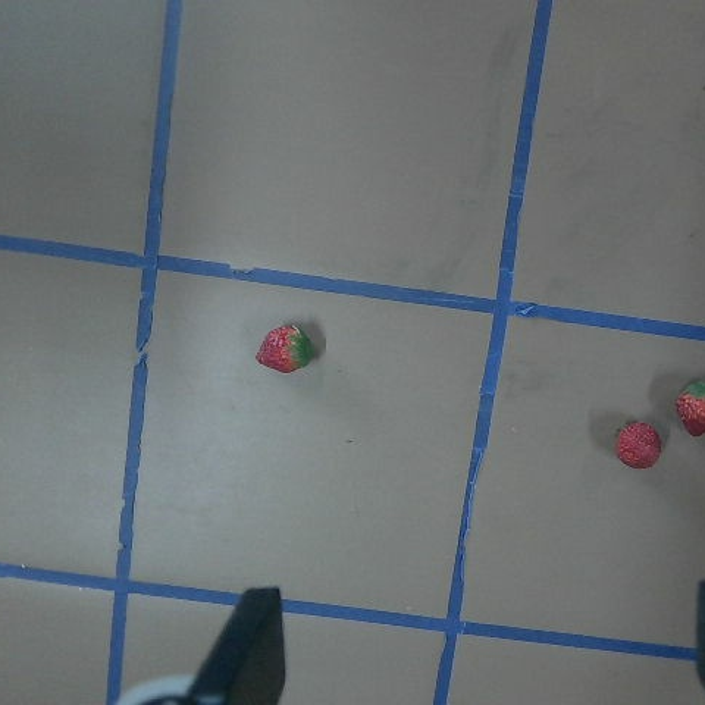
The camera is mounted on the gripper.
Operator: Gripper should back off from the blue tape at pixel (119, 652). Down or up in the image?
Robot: Up.
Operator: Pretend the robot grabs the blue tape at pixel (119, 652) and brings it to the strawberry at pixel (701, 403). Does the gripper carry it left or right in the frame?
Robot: Right.
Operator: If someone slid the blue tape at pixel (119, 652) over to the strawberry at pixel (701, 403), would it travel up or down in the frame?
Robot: Up.
